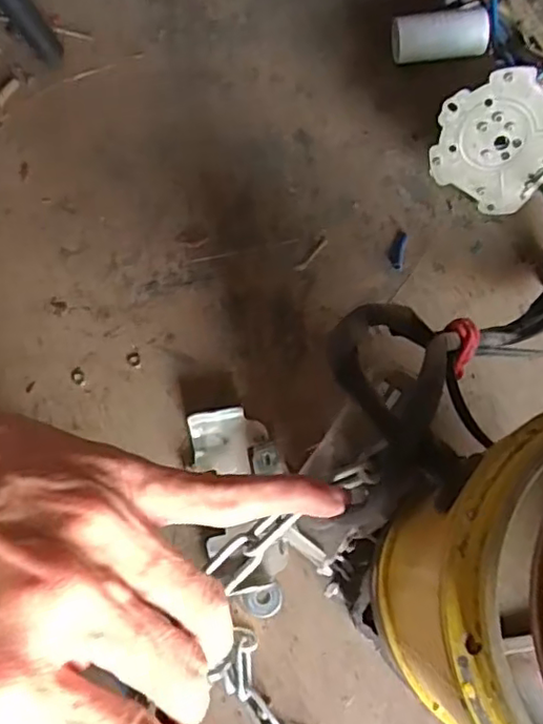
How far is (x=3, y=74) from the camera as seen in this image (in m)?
0.51

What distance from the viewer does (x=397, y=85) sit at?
0.48m

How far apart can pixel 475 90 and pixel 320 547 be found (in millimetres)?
295

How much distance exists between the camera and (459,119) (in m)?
0.40

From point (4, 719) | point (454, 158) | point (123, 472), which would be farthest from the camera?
point (454, 158)

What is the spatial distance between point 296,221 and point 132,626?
1.084 feet

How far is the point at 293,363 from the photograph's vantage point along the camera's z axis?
1.392 ft

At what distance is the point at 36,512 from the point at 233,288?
0.933 ft

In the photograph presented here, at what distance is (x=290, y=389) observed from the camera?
417 mm

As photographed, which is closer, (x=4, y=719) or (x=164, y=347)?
(x=4, y=719)

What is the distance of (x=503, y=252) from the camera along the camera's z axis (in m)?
0.44

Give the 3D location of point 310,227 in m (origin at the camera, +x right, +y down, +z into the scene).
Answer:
(0.028, -0.095, 0.454)

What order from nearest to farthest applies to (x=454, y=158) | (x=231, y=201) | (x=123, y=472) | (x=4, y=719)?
(x=4, y=719), (x=123, y=472), (x=454, y=158), (x=231, y=201)

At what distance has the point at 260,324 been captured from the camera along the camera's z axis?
43.5cm

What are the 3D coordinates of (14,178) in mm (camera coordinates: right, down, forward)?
(-188, -135, 480)

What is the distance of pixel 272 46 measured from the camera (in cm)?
50.7

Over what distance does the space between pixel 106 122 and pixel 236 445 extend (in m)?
0.27

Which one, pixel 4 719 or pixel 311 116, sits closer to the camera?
pixel 4 719

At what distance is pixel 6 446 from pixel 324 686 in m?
0.26

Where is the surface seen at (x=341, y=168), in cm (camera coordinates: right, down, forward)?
(5.2, -14.2, 47.1)

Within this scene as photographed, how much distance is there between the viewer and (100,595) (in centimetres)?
17.1

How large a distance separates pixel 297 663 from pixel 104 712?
219 mm

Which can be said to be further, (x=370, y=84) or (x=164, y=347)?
(x=370, y=84)
